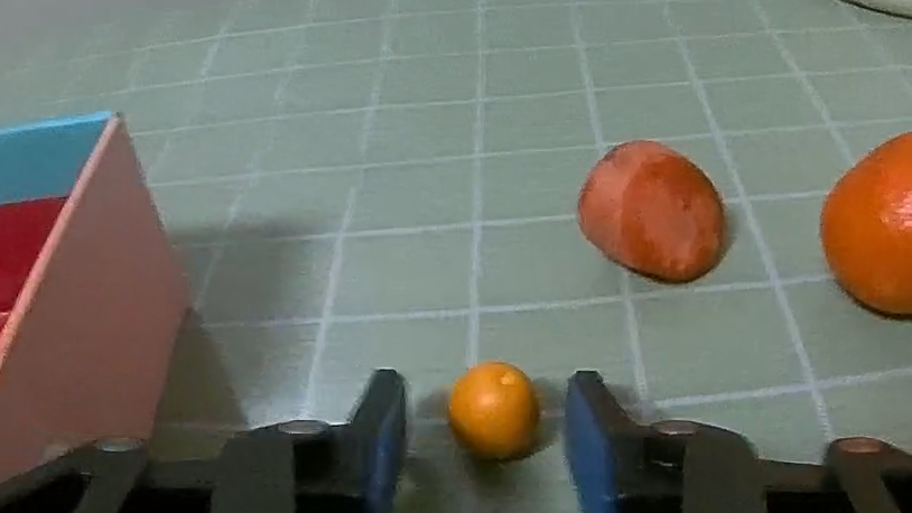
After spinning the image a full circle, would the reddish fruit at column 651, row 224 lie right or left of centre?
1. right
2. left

1. right

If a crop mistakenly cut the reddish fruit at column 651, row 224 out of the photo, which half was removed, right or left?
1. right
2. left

1. right

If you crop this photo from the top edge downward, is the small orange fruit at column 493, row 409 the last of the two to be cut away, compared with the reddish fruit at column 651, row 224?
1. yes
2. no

1. yes

